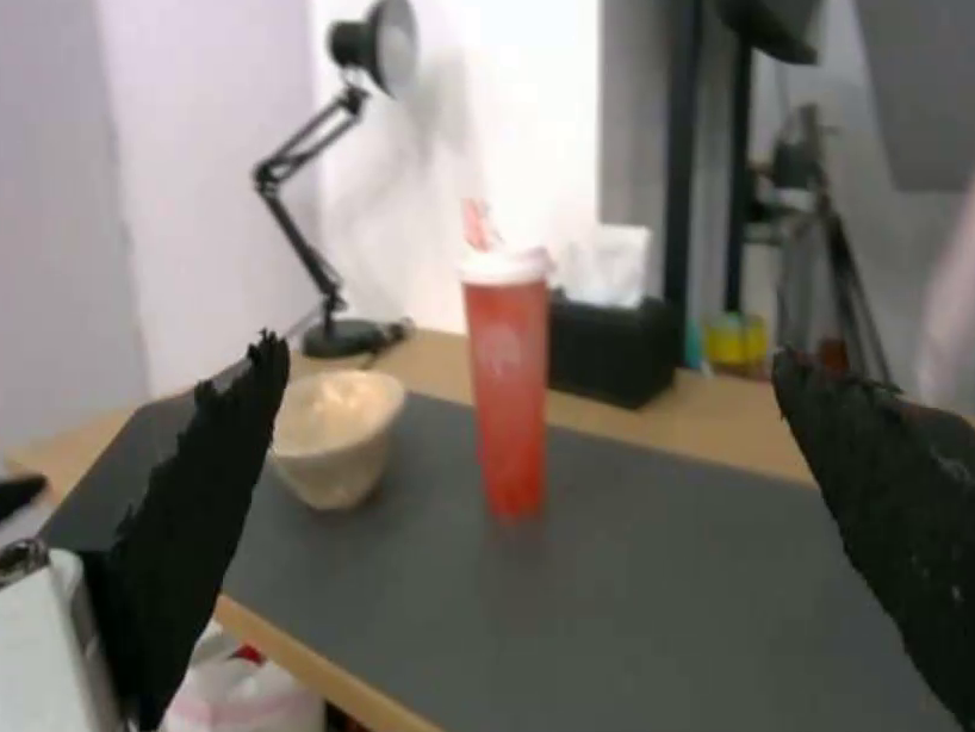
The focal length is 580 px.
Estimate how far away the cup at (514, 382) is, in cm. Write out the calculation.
Actual size ≈ 6.7 cm
Edges: (472, 382), (546, 382)
Size in the image = 546 - 472 = 74 px
Distance from the camera = focal length · actual size / size in the image = 580 · 6.7 / 74 = 52.5 cm
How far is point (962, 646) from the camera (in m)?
0.078
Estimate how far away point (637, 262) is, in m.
0.818
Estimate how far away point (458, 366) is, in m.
0.962
